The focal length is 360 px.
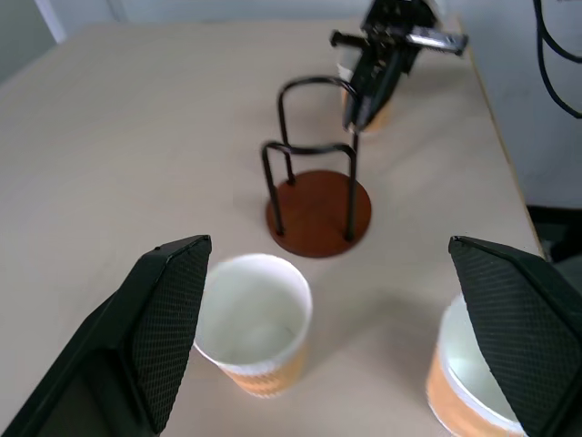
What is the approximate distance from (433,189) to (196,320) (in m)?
0.332

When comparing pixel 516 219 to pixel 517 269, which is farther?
pixel 516 219

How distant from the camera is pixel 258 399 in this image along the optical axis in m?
0.259

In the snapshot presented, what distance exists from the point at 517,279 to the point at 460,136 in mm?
395

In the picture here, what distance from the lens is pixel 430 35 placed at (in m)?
0.273

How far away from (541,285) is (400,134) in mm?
387

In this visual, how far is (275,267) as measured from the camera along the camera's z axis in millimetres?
234

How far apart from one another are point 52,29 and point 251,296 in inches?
38.13

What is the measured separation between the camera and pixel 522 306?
0.072 m

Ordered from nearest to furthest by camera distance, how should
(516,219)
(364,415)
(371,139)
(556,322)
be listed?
(556,322), (364,415), (516,219), (371,139)

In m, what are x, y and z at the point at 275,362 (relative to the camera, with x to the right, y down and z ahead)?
(-0.009, 0.078, 0.194)

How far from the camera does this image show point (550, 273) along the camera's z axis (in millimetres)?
72

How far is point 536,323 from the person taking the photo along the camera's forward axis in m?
0.068

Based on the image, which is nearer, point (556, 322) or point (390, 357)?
point (556, 322)

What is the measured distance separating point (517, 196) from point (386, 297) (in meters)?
0.182

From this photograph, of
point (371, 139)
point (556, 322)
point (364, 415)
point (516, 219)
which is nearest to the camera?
point (556, 322)

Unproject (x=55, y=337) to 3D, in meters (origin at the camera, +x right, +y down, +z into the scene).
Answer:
(-0.208, 0.103, 0.310)

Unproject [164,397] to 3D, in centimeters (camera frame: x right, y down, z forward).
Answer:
(-2.6, 3.6, 7.1)

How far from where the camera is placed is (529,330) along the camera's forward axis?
70 mm

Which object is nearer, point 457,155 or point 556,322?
point 556,322

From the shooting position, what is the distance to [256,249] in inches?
13.51

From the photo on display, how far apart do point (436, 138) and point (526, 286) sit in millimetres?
386

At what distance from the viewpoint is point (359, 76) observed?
304 mm
